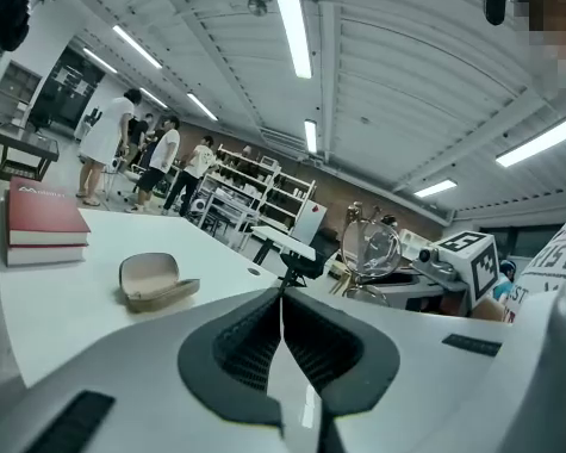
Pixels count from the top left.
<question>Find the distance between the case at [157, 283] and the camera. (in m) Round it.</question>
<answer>0.37</answer>
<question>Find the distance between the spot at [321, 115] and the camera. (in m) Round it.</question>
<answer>2.90</answer>
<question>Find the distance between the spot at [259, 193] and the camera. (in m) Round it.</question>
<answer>4.60</answer>
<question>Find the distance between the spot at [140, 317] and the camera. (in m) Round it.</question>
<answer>0.27</answer>
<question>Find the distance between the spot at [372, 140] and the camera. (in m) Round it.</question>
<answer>2.93</answer>
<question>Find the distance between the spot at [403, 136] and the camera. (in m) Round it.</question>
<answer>2.37</answer>
